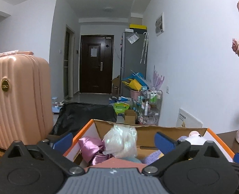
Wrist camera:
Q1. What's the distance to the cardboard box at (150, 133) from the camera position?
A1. 316 mm.

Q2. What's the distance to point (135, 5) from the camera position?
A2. 2597 mm.

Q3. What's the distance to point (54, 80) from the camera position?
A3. 2511 mm.

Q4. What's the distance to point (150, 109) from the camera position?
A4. 1923 mm.

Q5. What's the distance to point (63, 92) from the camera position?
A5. 3124 mm.

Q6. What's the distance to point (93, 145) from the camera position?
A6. 216 mm.

